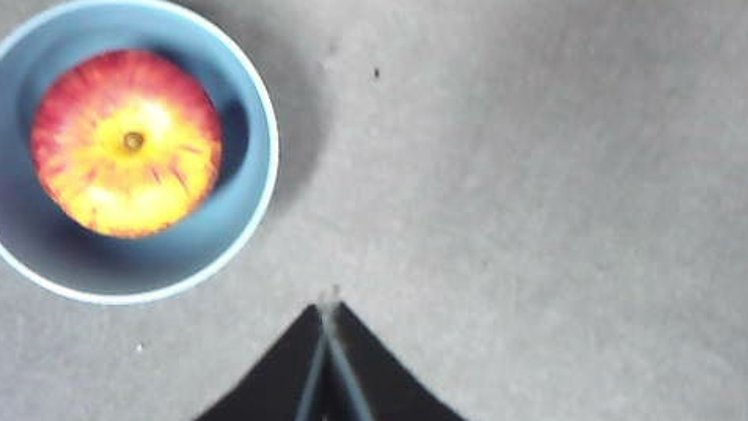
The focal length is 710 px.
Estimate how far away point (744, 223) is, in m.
0.354
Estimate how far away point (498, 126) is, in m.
0.347
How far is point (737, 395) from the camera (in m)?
0.351
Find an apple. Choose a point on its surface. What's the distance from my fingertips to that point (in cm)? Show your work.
Where the fingertips would meet: at (329, 321), depth ~ 13.4 cm
Apple: at (126, 132), depth ~ 27.2 cm
Forward = object depth - fingertip depth = 27.2 - 13.4 = 13.8 cm
Right of the fingertips ~ -7.8 cm
Down from the fingertips ~ -4.6 cm
Distance = sqrt(forward**2 + right**2 + down**2) = sqrt(13.8**2 + (-7.8)**2 + (-4.6)**2) = 16.5 cm
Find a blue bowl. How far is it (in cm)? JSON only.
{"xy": [88, 266], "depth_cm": 29.3}
